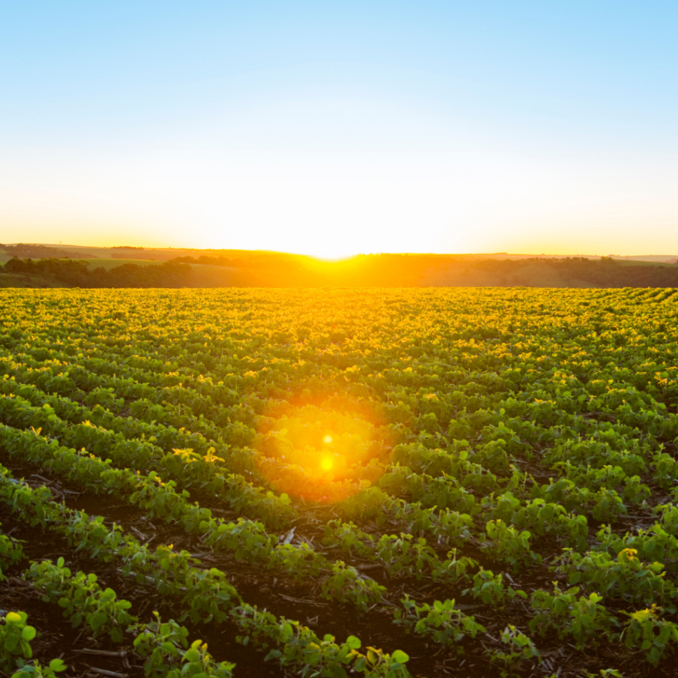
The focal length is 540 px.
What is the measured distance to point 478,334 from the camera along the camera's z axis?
852 inches

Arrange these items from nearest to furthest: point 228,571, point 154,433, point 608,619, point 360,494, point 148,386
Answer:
1. point 608,619
2. point 228,571
3. point 360,494
4. point 154,433
5. point 148,386

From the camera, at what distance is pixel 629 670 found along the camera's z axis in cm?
492

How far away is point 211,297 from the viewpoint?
40.7 meters

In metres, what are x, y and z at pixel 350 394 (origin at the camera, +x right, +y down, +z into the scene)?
(0.28, 1.35, 13.08)

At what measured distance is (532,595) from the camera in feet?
18.3

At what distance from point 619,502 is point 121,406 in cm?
919

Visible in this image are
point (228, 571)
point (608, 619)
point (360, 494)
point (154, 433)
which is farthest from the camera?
point (154, 433)

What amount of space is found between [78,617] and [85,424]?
15.2 feet

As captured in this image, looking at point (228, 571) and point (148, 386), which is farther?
point (148, 386)

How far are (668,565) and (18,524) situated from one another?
26.0ft

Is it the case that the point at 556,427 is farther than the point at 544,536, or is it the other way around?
the point at 556,427

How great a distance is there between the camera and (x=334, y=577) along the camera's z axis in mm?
5802

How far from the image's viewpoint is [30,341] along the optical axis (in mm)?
17791

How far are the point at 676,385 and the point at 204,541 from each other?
470 inches

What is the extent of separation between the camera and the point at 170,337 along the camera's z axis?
64.2 feet

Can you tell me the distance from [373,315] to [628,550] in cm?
2326

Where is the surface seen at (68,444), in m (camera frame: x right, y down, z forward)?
(-4.73, 1.85, 9.46)

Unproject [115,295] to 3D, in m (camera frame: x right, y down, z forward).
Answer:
(-16.78, -3.22, 40.67)

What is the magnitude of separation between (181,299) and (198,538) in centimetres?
3313

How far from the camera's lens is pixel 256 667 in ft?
15.9

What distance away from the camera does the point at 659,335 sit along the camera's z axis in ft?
67.8
